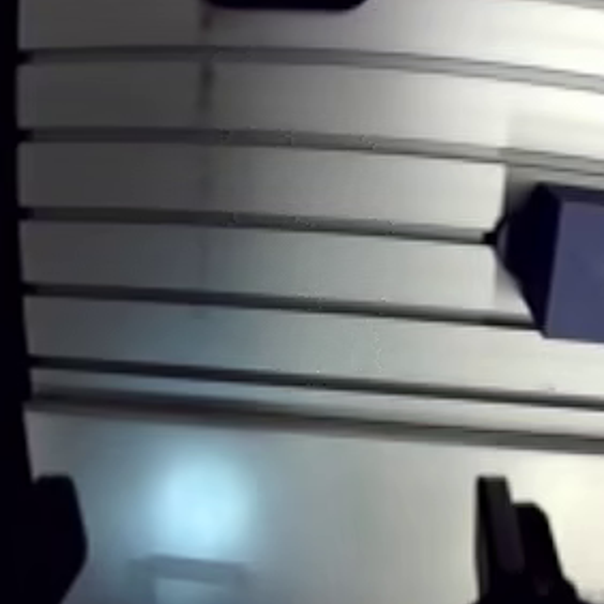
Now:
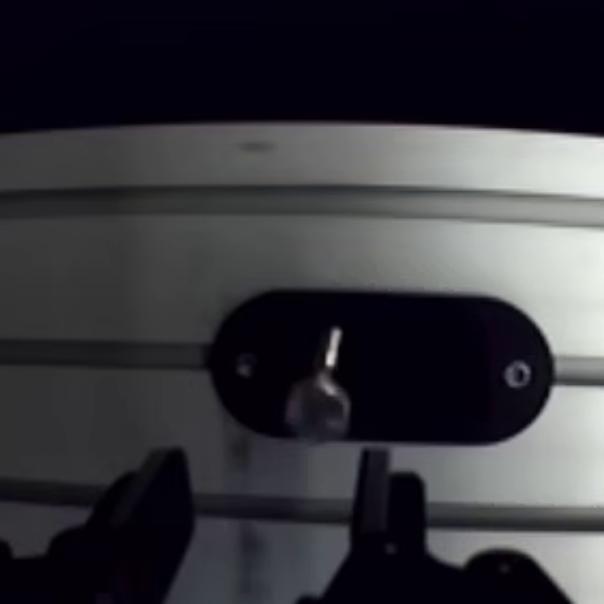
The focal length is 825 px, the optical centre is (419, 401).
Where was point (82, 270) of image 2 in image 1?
out of view
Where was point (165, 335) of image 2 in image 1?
out of view
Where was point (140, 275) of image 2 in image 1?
out of view
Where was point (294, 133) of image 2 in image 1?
out of view
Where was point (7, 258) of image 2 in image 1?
out of view
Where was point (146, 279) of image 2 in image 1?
out of view
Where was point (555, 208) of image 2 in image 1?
out of view
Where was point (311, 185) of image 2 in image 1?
out of view
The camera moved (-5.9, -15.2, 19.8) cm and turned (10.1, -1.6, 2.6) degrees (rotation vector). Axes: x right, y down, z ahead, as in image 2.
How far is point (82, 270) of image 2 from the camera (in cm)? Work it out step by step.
Match in image 1: out of view, so can't triangulate
Depth by eye ≈ 24.9 cm
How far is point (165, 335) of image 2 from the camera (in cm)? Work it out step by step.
Match in image 1: out of view, so can't triangulate
Depth by eye ≈ 25.4 cm
